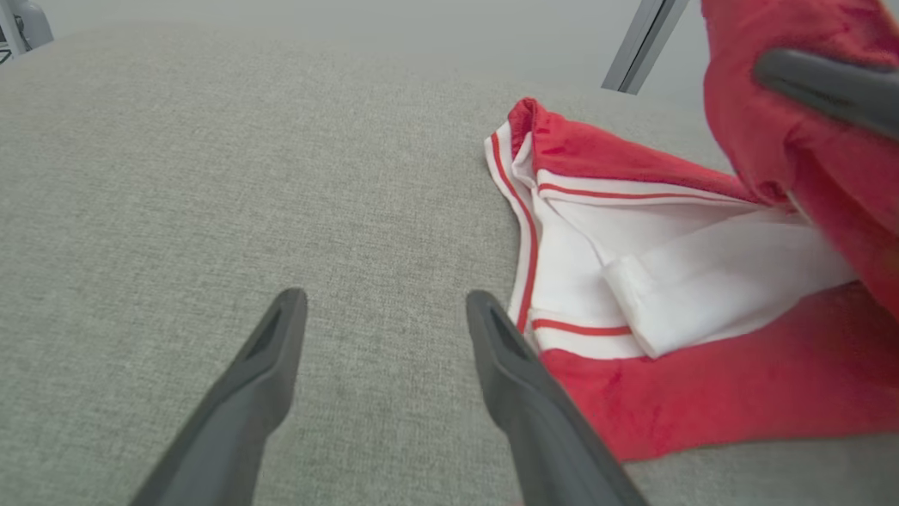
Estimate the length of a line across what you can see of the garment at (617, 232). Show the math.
Physical size ≈ 19.1 cm
Edge pixels: (509, 114), (802, 436)
Size in the image = sqrt((802 - 509)^2 + (436 - 114)^2) = 435 px
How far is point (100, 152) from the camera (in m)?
0.21
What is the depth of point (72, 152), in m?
0.21
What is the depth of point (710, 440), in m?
0.14
